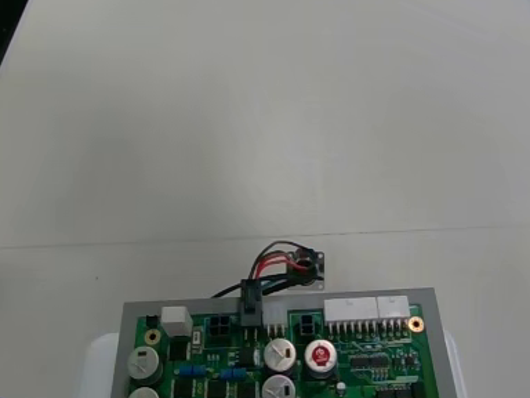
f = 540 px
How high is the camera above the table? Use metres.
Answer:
It's 0.464 metres up.
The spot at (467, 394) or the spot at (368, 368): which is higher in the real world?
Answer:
The spot at (368, 368) is higher.
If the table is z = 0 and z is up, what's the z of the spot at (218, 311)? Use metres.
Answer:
It's 0.147 metres up.
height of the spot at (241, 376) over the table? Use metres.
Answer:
It's 0.146 metres up.
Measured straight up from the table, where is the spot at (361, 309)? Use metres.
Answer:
Its height is 0.156 metres.
